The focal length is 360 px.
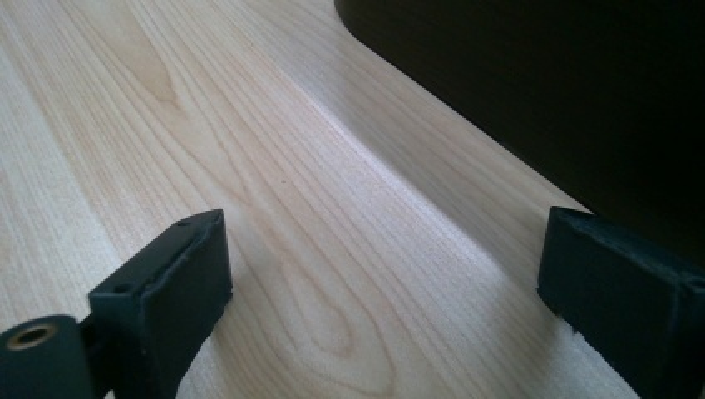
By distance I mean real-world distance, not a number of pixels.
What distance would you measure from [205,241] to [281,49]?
0.099 meters

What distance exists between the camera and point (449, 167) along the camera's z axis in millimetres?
117

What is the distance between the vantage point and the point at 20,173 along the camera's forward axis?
117mm

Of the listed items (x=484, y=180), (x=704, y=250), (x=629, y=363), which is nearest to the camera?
(x=629, y=363)

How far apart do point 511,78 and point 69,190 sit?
139 mm

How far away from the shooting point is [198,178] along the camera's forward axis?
11.5 cm

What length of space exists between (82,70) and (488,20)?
0.147 metres

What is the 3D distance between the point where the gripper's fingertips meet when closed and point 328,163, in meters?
0.025

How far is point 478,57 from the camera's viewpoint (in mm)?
105

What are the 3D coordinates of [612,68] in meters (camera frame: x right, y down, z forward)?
(0.058, -0.029, 0.079)

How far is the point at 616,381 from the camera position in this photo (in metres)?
0.087

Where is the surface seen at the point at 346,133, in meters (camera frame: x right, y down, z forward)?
(-0.002, -0.022, 0.123)

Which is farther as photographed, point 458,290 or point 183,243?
point 458,290

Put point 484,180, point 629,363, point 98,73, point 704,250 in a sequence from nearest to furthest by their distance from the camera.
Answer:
point 629,363
point 704,250
point 484,180
point 98,73

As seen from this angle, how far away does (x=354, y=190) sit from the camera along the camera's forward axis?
4.45 inches

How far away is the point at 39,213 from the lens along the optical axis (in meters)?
0.110

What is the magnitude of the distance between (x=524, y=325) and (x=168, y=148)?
0.121 meters

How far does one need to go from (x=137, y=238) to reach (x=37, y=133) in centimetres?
6.1

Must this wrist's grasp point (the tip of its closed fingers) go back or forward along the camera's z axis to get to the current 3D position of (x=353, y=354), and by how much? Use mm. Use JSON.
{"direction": "back", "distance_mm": 22}

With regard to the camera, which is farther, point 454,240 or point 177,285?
point 454,240

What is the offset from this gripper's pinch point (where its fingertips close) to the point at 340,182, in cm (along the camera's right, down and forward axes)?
(-1.3, -1.2, 0.2)

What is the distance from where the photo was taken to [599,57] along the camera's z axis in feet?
0.261

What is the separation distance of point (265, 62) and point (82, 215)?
0.082 metres

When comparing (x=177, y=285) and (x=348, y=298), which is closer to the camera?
(x=177, y=285)

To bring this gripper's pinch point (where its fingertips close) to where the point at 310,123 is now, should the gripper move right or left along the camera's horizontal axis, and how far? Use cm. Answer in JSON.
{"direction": "left", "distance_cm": 2.3}

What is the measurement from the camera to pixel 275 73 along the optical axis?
13.7 centimetres

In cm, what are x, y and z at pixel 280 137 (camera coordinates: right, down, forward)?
(-2.4, -2.1, 12.3)
